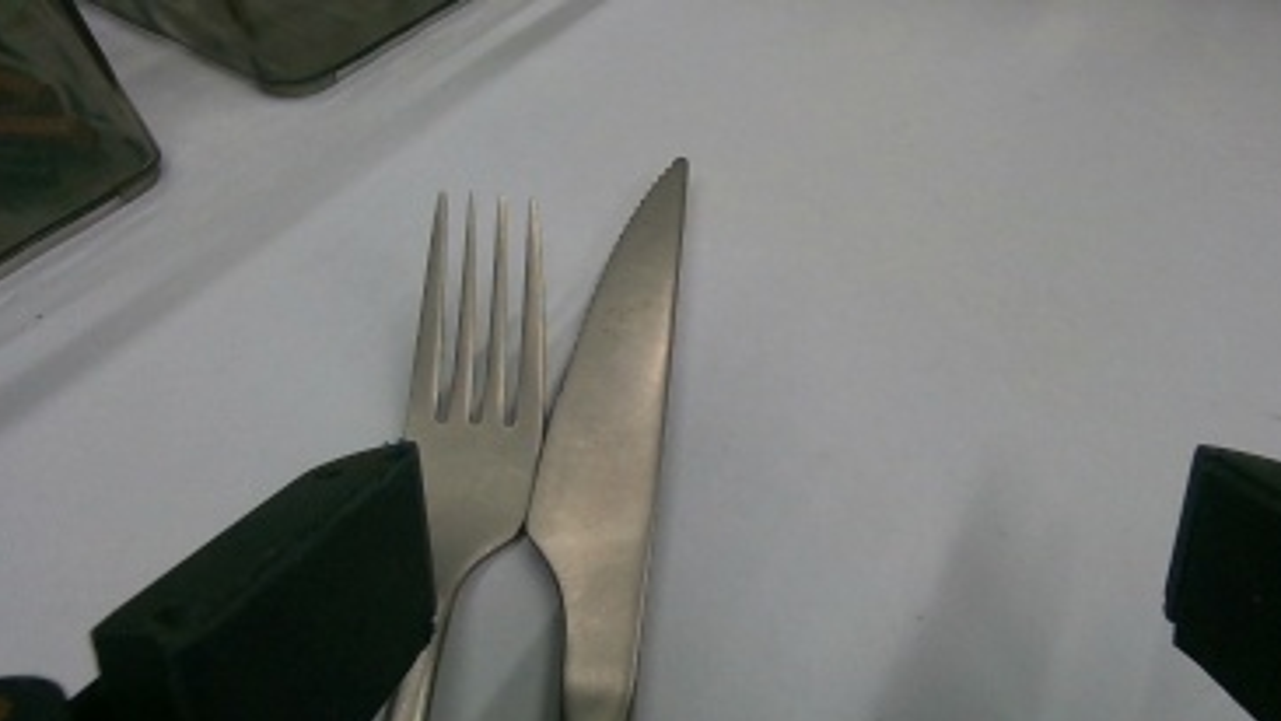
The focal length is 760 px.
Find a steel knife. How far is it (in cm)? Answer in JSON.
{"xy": [614, 404], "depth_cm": 14.0}
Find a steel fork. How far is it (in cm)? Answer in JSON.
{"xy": [477, 477], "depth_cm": 13.0}
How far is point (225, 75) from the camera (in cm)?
18.7
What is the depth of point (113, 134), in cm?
15.3
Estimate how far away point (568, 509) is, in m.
0.127
